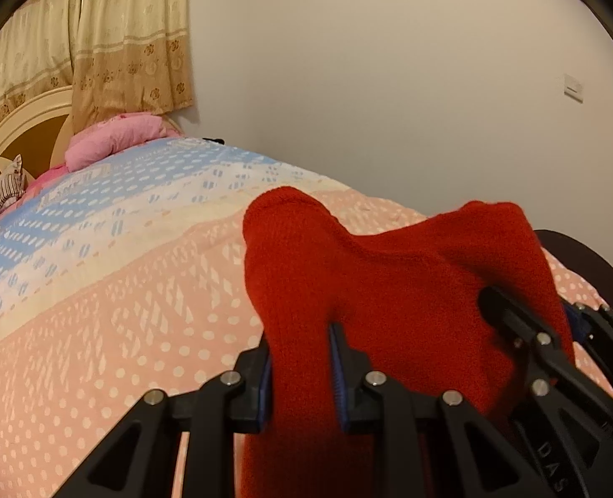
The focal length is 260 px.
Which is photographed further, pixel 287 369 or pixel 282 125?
pixel 282 125

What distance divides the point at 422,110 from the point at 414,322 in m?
1.14

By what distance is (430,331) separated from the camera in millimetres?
114

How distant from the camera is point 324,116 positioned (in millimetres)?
1336

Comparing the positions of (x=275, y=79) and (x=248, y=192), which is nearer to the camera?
(x=248, y=192)

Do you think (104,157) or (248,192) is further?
(104,157)

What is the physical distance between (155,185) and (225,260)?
0.34 metres

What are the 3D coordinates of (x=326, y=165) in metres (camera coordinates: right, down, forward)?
(0.120, -0.508, 1.500)

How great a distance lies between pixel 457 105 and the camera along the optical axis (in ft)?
2.64

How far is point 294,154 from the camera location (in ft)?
5.41

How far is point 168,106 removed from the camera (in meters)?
1.29

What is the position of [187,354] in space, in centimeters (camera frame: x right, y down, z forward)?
(-9.4, 8.2, 17.4)

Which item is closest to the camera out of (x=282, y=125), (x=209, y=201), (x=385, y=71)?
(x=209, y=201)

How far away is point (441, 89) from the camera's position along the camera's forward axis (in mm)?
819

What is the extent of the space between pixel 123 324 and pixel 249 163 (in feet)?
1.54

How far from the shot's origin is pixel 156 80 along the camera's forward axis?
1.15m

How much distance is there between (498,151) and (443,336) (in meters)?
1.06

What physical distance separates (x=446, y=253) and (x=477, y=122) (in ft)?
3.39

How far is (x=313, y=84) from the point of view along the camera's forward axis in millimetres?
1271

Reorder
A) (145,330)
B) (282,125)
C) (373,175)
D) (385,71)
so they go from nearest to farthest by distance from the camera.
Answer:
1. (145,330)
2. (385,71)
3. (373,175)
4. (282,125)

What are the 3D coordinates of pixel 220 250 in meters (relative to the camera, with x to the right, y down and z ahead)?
(-0.098, 0.001, 0.282)

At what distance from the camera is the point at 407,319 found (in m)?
0.12

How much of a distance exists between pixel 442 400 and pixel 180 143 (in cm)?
103.9
